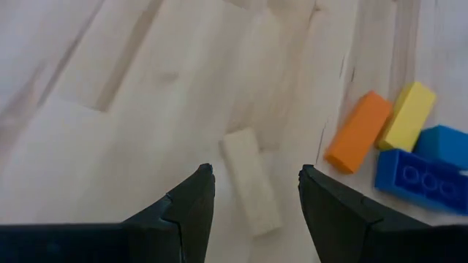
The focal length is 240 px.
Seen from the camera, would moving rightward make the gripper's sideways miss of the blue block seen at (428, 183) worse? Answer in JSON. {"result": "no"}
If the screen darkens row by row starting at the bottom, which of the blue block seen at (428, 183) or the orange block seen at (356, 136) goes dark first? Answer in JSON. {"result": "the blue block"}
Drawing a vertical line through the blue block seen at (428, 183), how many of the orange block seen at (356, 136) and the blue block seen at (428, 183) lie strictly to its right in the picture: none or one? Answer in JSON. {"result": "none"}
